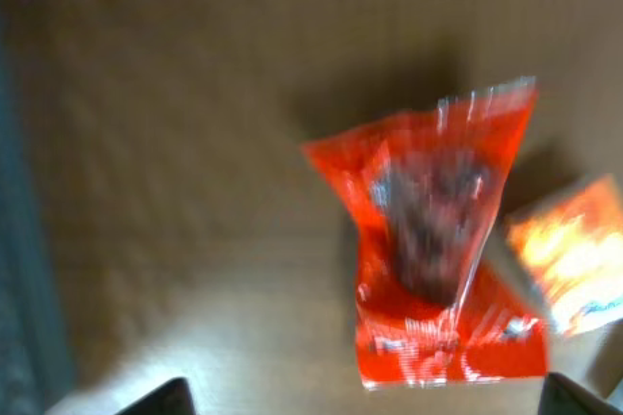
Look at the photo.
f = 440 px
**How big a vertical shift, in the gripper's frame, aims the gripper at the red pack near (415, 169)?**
up by 1.0 centimeters

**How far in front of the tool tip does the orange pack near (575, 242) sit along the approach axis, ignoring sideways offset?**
13.3 centimeters

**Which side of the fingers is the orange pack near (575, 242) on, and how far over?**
right by 10.6 centimeters

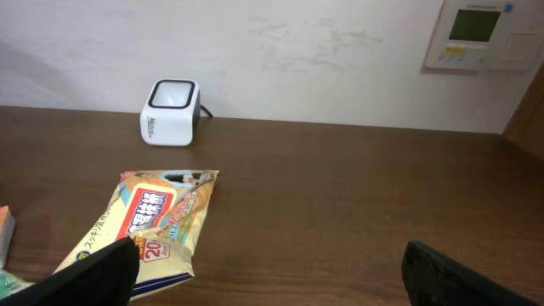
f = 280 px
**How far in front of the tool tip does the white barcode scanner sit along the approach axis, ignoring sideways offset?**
39.0 centimeters

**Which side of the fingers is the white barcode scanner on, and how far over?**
left by 17.3 centimeters

